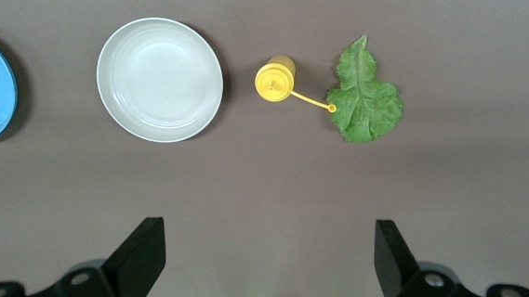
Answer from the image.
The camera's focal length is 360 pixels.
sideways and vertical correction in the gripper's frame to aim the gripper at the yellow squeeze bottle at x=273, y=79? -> 1.4 cm to the left, then 5.1 cm up
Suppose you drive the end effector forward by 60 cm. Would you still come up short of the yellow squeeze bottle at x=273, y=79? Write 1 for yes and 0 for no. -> 0
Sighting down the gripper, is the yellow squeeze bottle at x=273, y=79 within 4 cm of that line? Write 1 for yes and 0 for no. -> 0
